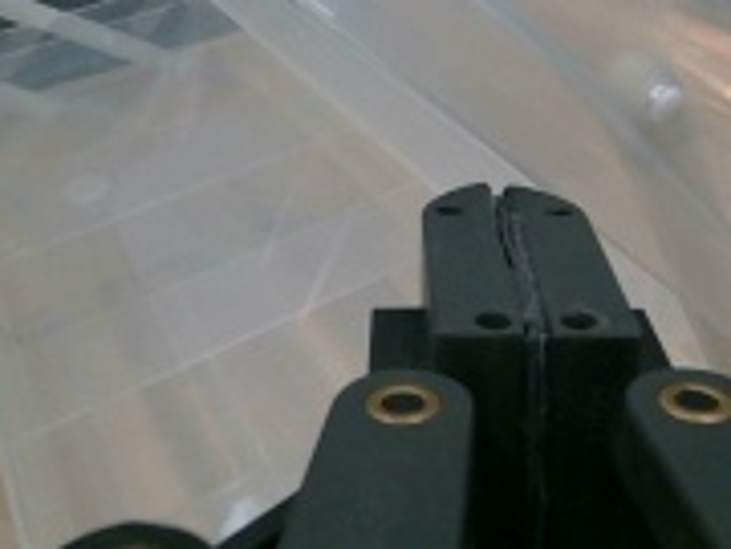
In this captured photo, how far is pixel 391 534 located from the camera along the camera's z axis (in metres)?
0.059

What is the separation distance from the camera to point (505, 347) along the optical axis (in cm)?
8.0

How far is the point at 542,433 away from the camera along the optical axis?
82 millimetres

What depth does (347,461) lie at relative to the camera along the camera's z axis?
66 mm

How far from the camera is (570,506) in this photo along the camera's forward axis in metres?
0.082

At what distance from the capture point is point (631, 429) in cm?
6.9

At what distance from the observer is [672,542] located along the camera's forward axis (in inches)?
2.47

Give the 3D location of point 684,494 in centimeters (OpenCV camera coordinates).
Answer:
(2.2, 1.5, 6.1)

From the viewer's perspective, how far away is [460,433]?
6.9 centimetres

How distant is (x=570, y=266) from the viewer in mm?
90
